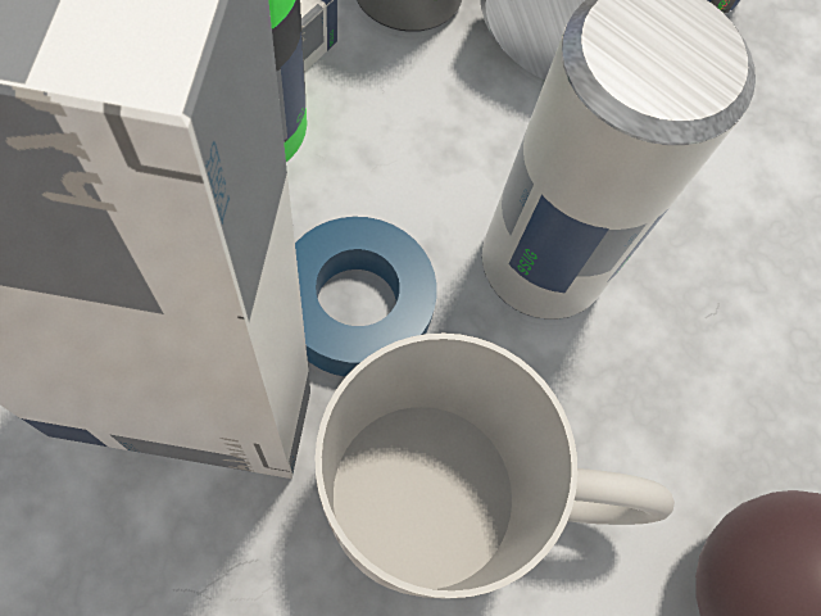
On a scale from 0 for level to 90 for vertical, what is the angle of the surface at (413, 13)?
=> 90°.
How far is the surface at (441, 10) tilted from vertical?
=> 0°.
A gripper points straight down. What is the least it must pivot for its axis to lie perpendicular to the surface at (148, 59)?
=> 0°.
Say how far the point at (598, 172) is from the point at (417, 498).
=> 5.4 in.
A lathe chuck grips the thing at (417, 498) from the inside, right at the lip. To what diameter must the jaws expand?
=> 2.8 in.
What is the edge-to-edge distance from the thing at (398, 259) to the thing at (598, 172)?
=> 0.9 in.
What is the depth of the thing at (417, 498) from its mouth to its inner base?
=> 2.7 in.
